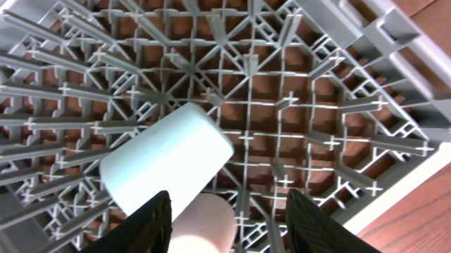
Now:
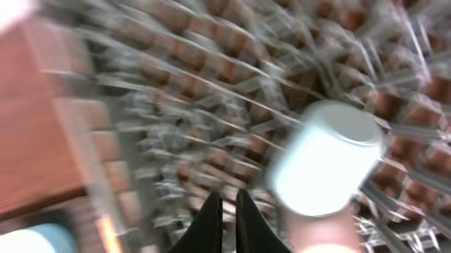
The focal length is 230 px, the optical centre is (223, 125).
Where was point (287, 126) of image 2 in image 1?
hidden
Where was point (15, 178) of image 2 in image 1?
out of view
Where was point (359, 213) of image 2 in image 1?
[252, 219]
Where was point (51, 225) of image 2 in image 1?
out of view
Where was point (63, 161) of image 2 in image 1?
out of view
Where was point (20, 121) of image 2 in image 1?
out of view
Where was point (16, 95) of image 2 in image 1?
out of view
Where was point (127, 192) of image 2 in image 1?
out of view
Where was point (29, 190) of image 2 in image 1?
out of view
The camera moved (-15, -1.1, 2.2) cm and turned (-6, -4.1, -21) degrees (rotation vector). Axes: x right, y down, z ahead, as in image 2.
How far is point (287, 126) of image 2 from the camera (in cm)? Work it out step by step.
Match in image 1: hidden, so can't triangulate
Estimated depth ≈ 29.1 cm
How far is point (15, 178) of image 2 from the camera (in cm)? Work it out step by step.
Match in image 1: out of view, so can't triangulate
Estimated depth ≈ 40.4 cm
